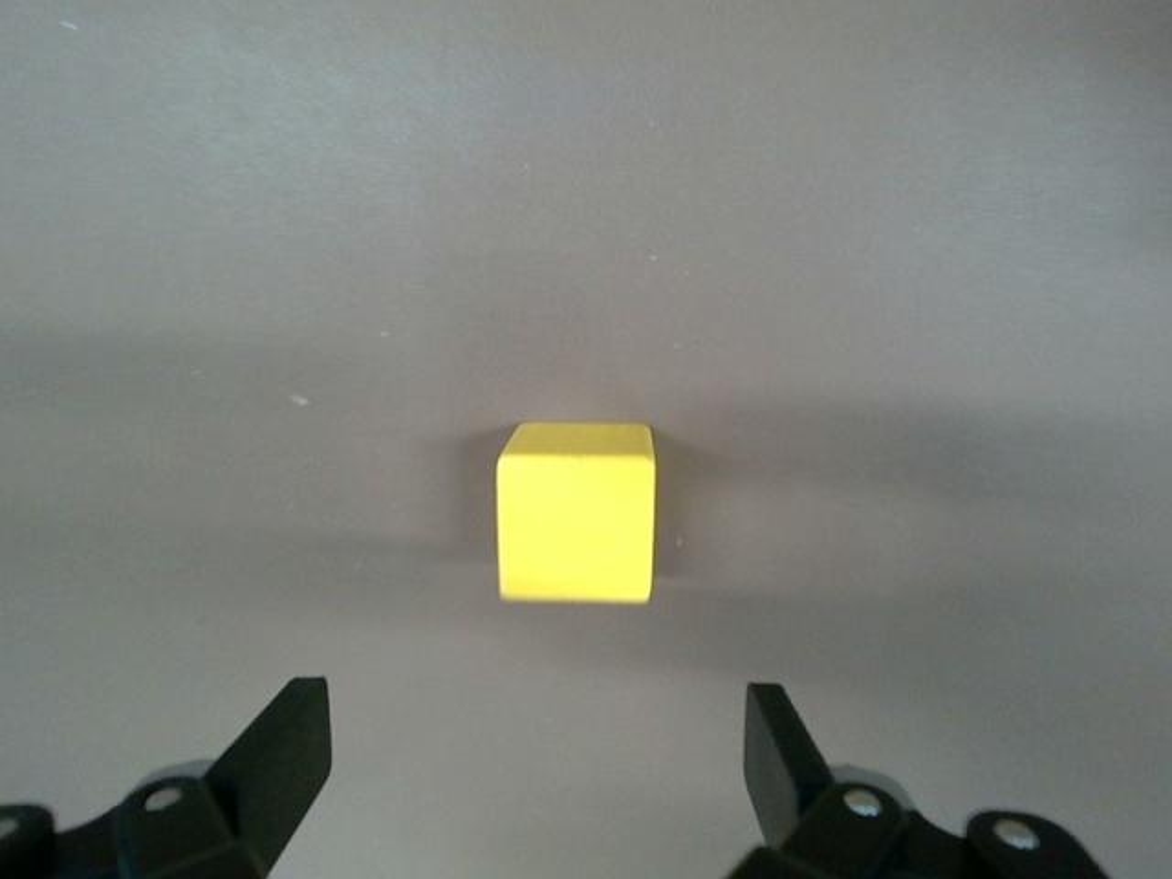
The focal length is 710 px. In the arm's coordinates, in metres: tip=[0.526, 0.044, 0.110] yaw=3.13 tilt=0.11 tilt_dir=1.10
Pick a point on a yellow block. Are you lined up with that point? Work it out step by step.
Yellow block: at (575, 484)
Spot straight below the gripper: (565, 580)
Offset right in the image ≈ 0.004 m
Offset up in the image ≈ 0.033 m
Image right, in the arm's axes = (cos(yaw), sin(yaw)) = (cos(3.13), sin(3.13)) = (-1.000, 0.012)
Image up, in the arm's axes = (-sin(yaw), cos(yaw)) = (-0.012, -1.000)
Move = offset right × image right + offset up × image up = 0.004 × (-1.000, 0.012) + 0.033 × (-0.012, -1.000) = (-0.004, -0.033) m
Target = tip + move = (0.526, 0.044) + (-0.004, -0.033) = (0.522, 0.011) m
Distance to move = √((-0.004)² + (-0.033)²) = 0.033 m
Lined up (within 0.02 m)? 0.033 ≥ 0.02, so no
